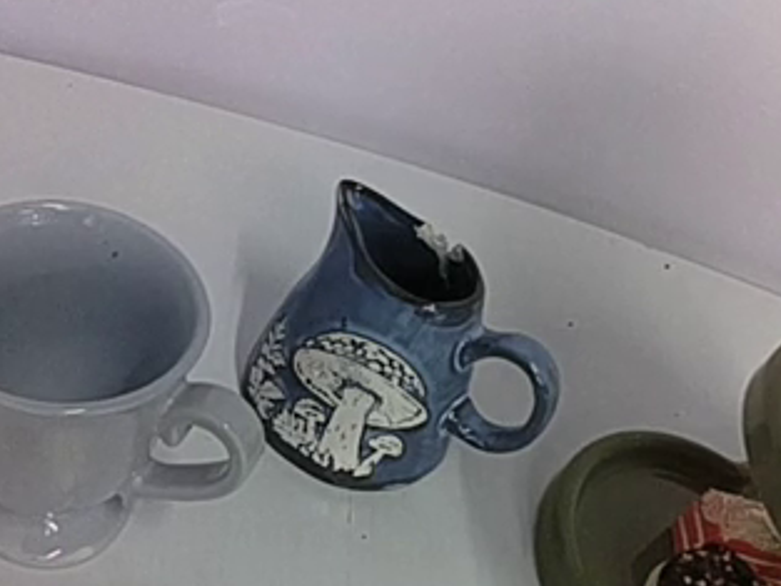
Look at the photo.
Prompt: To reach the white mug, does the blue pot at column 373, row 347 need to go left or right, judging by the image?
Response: Left

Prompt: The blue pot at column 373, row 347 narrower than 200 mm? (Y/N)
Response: Y

